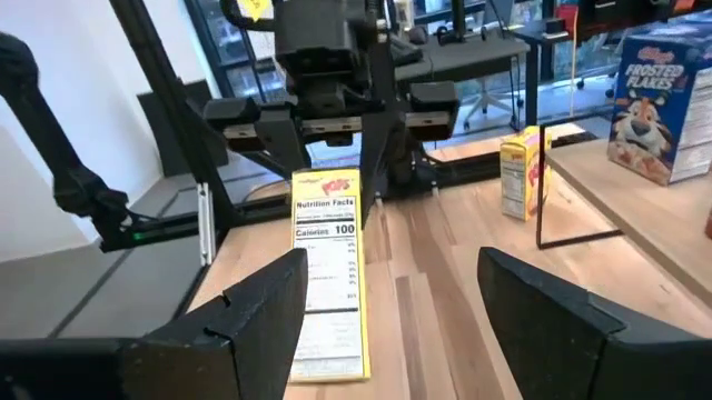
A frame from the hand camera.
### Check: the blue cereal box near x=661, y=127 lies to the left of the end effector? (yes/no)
no

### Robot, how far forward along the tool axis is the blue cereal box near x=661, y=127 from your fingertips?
approx. 21.5cm

